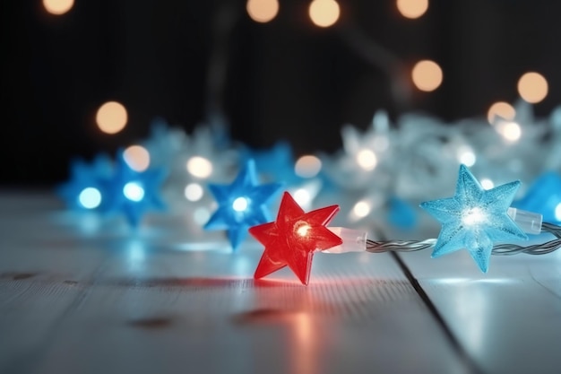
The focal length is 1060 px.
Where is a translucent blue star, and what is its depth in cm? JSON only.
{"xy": [474, 218], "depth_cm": 40.2}
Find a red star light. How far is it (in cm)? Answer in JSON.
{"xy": [294, 239], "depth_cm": 40.4}
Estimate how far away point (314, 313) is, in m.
0.371
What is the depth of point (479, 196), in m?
0.402
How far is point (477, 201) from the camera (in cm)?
40.2
